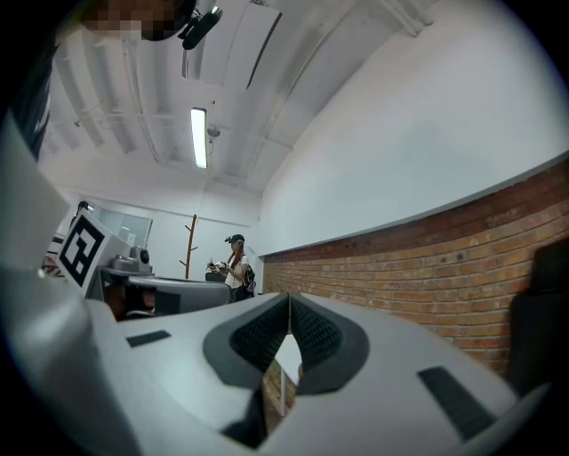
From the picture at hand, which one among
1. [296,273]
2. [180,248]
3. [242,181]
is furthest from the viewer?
[242,181]

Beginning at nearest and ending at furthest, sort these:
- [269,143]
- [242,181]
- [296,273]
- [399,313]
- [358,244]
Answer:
[399,313], [358,244], [296,273], [269,143], [242,181]

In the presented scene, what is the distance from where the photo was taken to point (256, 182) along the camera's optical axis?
10.486 feet

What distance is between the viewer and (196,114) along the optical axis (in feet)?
4.04

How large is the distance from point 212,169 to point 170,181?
114.3 centimetres

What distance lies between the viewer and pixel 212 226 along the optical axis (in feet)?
9.36

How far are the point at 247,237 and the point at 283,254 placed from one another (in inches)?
56.73

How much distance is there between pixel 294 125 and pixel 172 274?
3.61m

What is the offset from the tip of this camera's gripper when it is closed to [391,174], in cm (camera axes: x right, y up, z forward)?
(58.3, 34.4, 50.8)

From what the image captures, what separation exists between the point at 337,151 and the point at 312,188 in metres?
0.44

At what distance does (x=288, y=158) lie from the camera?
2.23 metres

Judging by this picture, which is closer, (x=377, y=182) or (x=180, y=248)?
(x=377, y=182)

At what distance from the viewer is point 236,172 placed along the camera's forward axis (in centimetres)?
293.2

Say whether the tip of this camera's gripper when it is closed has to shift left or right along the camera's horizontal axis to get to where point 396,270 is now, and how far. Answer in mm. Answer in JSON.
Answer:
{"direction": "right", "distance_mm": 629}

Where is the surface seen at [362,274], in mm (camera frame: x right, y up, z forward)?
(513, -343, 839)

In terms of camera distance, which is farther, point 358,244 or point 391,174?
point 358,244

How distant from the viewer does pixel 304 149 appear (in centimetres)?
170.4

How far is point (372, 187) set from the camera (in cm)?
72.5

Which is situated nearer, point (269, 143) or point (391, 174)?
point (391, 174)

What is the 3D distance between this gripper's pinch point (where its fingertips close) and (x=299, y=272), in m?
1.58

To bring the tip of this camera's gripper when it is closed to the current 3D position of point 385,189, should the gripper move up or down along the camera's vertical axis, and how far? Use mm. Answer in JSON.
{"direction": "up", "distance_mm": 261}

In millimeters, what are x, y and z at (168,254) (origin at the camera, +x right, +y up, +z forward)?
(-2572, -605, 2240)

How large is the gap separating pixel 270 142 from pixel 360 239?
206.4 cm

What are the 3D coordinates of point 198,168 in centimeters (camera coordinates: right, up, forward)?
(-227.4, 143.5, 282.8)

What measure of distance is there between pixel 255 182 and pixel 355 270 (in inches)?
118.62

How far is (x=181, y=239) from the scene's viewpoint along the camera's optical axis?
2.46 metres

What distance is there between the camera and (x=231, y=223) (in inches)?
121.67
